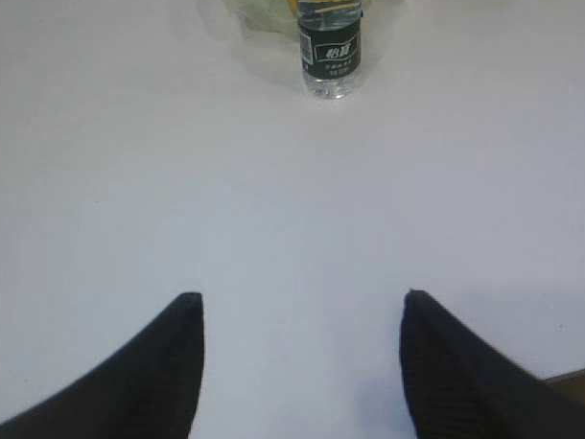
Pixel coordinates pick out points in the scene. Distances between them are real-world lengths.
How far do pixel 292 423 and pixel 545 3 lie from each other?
0.527 m

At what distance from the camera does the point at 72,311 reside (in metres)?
0.372

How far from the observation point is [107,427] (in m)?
0.066

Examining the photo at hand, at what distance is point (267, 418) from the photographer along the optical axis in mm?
314

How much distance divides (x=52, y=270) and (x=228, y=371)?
17.8 centimetres

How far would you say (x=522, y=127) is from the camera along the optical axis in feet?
1.416

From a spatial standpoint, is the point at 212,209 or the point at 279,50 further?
the point at 279,50

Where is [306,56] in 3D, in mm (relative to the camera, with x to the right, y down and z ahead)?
(13, -156, 445)

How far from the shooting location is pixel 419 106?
0.460 metres

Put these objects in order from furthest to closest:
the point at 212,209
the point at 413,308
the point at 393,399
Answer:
the point at 212,209
the point at 393,399
the point at 413,308

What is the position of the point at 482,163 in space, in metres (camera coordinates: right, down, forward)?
(0.166, -0.049, 0.413)

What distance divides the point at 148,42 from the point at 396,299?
0.431 metres

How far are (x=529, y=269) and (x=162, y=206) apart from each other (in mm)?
303

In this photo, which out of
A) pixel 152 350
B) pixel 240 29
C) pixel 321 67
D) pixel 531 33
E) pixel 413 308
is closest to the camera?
pixel 152 350

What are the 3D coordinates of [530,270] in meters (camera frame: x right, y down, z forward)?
(0.176, 0.038, 0.352)

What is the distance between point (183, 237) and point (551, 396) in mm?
351

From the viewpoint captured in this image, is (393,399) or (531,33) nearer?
(393,399)

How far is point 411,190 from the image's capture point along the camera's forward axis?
40.4cm

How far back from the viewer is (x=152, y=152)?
461 mm

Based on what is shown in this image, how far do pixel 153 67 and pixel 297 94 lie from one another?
17.8 cm

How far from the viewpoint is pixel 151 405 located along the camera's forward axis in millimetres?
82

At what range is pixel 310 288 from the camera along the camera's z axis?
0.362 metres

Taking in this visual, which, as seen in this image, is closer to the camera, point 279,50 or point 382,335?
point 382,335
